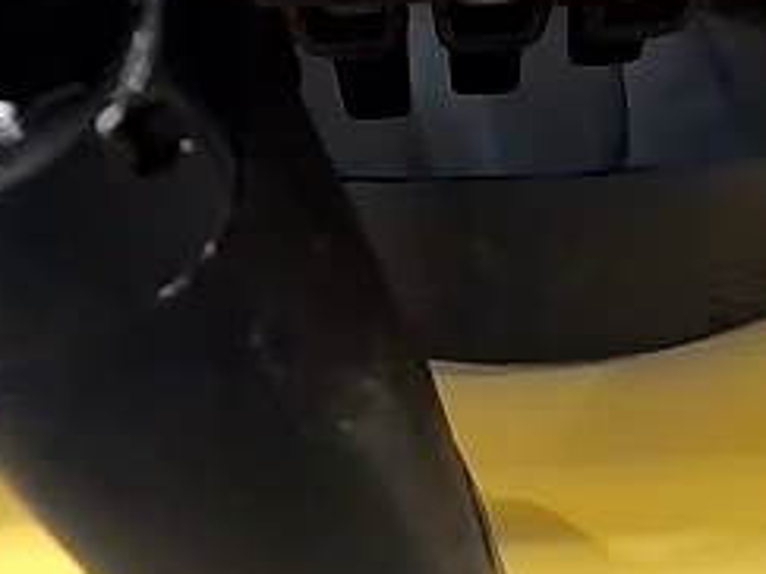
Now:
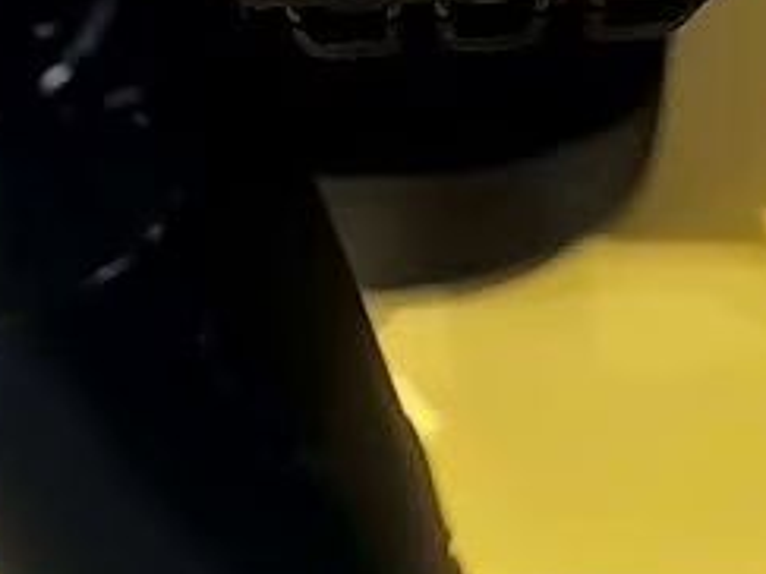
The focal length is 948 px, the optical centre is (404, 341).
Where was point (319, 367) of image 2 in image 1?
on the gripper
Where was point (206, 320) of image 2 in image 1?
on the gripper
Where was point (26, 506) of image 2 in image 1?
on the gripper
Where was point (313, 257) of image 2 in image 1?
on the gripper
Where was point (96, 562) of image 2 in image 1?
on the gripper
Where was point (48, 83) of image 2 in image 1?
on the gripper
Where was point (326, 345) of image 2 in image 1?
on the gripper
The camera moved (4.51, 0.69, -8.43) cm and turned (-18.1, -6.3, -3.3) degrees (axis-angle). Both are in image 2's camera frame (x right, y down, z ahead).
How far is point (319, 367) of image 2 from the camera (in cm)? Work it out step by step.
In image 1: it moves with the camera, so can't triangulate
Estimated depth ≈ 6.5 cm
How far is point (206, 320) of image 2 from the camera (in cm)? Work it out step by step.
In image 1: it moves with the camera, so can't triangulate
Estimated depth ≈ 5.8 cm
